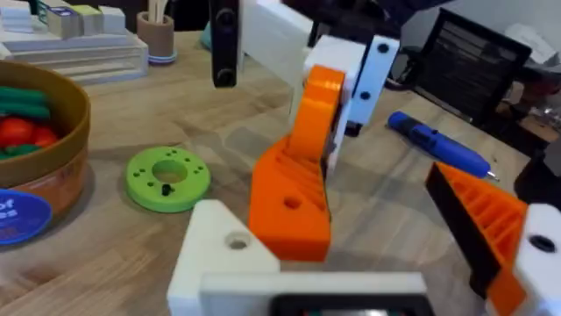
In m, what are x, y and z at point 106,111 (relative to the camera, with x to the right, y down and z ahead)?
(-0.227, -0.066, 0.423)

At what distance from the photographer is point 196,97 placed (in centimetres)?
51.8

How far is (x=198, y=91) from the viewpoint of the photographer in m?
0.535

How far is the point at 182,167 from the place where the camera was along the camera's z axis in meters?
0.363

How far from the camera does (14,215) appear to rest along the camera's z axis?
0.758ft

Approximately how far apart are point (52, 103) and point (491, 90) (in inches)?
69.46

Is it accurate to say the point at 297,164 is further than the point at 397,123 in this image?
No

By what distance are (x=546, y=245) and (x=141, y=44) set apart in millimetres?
531

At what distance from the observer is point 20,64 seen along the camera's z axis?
28.0 centimetres

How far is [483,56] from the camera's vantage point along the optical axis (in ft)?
4.952

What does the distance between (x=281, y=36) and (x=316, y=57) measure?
95mm

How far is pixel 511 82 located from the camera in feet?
4.849

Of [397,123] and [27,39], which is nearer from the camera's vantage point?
[27,39]

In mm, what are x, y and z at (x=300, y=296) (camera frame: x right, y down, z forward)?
(6, 35, 83)

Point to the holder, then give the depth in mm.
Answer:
(145, 182), 326 mm

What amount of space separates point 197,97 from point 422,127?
0.433m

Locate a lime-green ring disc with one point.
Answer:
(167, 178)

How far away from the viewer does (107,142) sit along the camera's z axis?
379 mm

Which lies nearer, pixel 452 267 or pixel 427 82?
pixel 452 267
